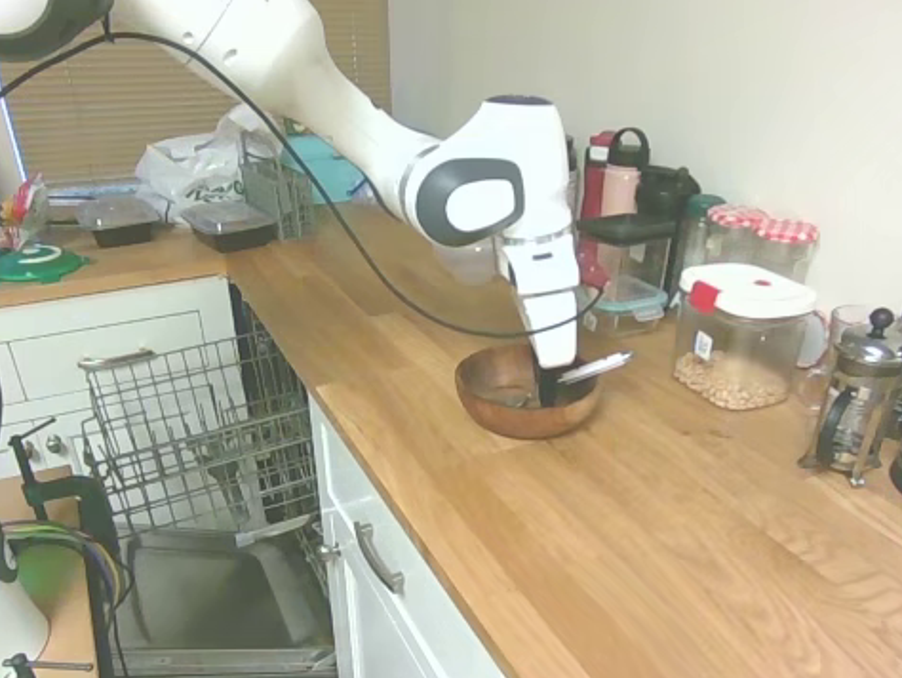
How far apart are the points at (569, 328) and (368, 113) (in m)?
0.30
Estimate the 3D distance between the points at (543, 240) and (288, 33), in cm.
30.9
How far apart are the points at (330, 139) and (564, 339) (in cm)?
31.2
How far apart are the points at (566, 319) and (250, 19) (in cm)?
38.4
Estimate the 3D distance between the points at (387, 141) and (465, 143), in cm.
11.0
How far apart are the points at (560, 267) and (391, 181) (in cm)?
19.8
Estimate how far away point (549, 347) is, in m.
0.76
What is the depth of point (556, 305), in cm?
74.3
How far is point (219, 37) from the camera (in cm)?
56.8
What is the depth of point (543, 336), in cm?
75.1
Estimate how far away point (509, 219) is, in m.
0.72
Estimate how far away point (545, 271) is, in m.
0.74
